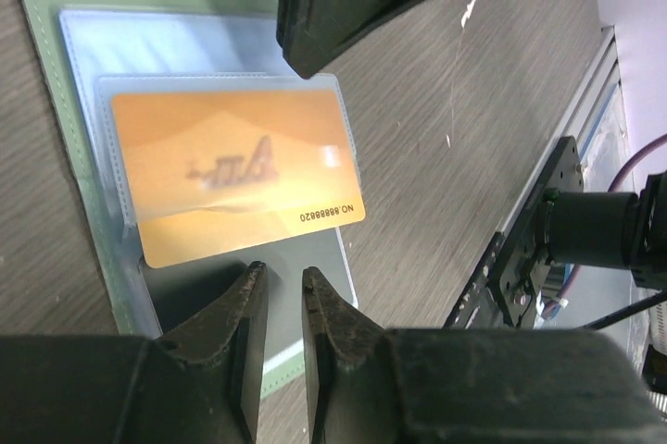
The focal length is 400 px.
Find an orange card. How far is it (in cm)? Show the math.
Location: (241, 168)
Edge pixels: (223, 92), (257, 243)
Size in the image = sqrt((257 - 223)^2 + (243 - 92)^2) = 155 px
Physical size: about 5.6 cm
Distance = focal length * physical size / size in the image = 400 * 5.6 / 155 = 14.5 cm
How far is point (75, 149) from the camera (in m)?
0.121
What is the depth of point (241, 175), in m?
0.143
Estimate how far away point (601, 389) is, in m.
0.031
